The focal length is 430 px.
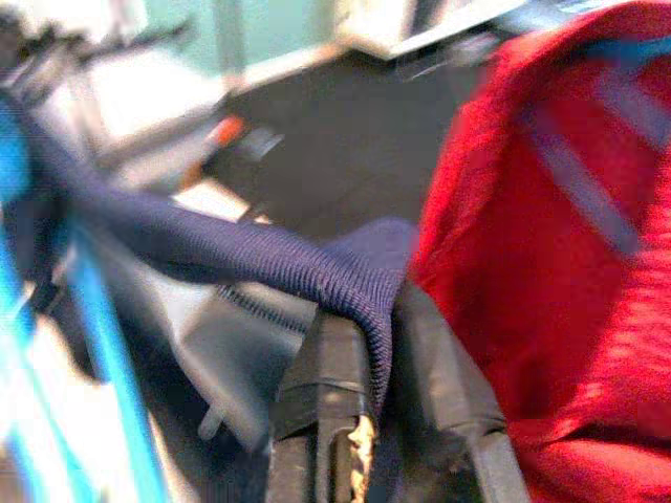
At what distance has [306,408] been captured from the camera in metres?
0.061

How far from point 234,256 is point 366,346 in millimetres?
36

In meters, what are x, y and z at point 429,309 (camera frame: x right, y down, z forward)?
(0.016, 0.011, 0.074)

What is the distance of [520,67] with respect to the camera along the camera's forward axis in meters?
0.231

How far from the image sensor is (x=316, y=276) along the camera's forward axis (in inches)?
3.07

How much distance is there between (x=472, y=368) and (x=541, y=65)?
217 mm

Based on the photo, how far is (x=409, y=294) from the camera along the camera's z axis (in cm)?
7.7

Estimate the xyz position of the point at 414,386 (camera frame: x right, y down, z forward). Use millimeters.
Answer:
(12, 22, 65)

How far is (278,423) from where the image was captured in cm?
6.2

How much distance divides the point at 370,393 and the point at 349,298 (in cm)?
1.6

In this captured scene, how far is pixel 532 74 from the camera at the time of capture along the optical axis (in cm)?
23.2

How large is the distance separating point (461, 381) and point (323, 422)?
0.021 metres

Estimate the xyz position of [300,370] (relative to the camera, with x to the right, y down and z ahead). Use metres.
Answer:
(-0.006, 0.019, 0.065)

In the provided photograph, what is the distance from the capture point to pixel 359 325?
2.78 inches

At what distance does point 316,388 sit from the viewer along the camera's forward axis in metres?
0.062

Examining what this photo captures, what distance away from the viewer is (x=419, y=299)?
3.01 inches

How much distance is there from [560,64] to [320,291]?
221 mm

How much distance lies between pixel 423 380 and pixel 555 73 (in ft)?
0.747
